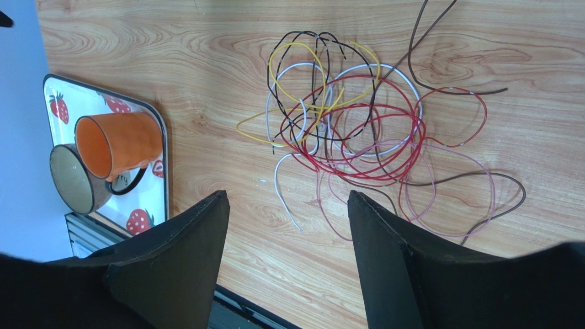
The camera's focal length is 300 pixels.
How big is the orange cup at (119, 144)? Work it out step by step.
Actual size ≈ 12.4 cm
Endpoints: (116, 113), (124, 193)
Size in the image = √((124 - 116)² + (193 - 113)²) = 80 px
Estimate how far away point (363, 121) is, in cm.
29.8
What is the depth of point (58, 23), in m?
0.521
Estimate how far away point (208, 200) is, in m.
0.126
